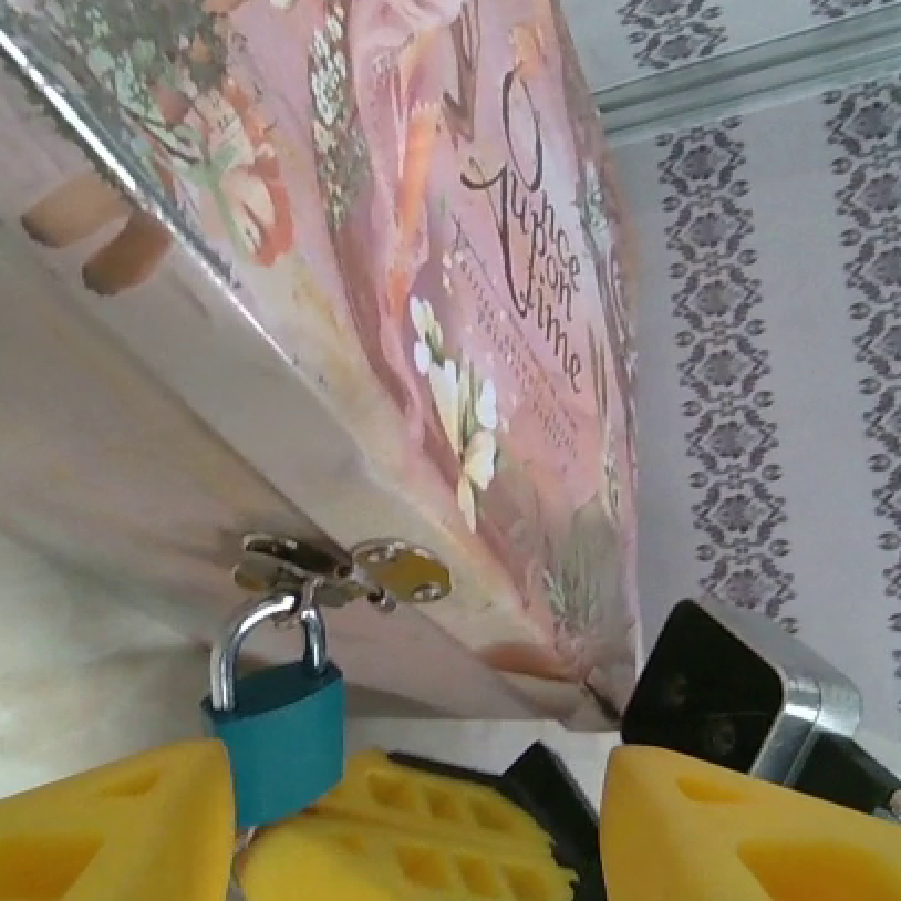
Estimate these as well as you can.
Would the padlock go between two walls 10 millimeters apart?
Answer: no
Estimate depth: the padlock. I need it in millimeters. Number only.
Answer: 144
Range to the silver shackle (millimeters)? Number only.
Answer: 145
